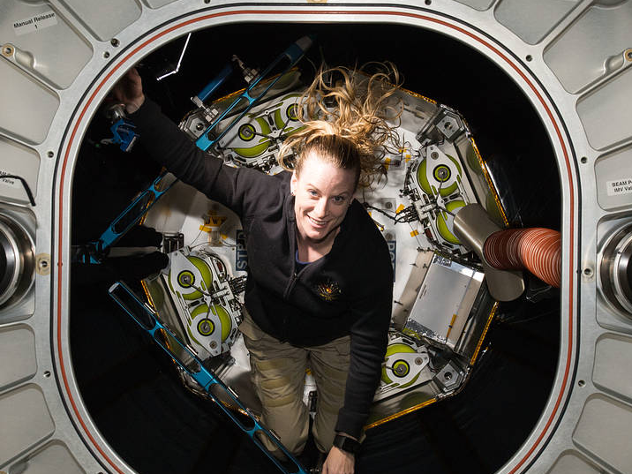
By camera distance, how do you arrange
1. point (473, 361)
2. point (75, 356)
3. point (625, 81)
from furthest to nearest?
1. point (473, 361)
2. point (75, 356)
3. point (625, 81)

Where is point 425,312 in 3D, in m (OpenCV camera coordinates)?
(0.56, 0.38, 2.61)

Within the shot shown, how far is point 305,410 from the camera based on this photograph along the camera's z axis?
2429 millimetres

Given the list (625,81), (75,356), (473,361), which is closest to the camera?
(625,81)

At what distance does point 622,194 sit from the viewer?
1.77 m

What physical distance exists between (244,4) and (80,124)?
2.38ft

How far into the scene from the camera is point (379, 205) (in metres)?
2.68

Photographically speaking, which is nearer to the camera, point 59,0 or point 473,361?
point 59,0

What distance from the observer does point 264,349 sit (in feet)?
7.58

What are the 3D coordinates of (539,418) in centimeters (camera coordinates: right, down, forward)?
(81, 66, 185)

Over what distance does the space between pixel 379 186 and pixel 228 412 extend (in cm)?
134

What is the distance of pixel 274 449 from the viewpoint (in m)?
2.28

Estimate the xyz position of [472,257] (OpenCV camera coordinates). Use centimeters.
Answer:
(81, 11, 264)

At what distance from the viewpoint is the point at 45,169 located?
71.0 inches

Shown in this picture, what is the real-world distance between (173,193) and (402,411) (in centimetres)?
163

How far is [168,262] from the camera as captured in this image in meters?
2.63

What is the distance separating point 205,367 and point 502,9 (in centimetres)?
190

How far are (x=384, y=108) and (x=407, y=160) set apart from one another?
14.0 inches

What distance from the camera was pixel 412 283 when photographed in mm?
2677

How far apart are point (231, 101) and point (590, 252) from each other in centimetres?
171

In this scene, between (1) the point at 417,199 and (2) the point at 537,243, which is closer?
(2) the point at 537,243

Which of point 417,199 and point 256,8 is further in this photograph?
point 417,199

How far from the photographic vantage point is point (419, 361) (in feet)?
8.78
